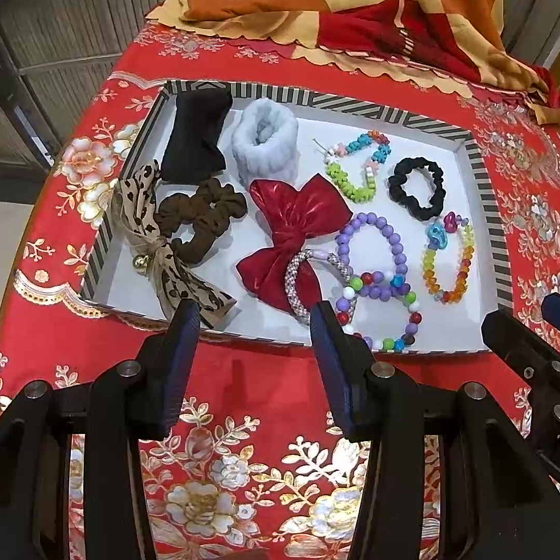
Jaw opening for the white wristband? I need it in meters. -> ~0.052 m
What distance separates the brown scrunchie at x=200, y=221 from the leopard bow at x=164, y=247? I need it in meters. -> ~0.033 m
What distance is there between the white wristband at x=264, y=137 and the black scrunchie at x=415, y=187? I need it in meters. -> ~0.154 m
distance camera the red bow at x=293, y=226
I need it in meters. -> ~0.236 m
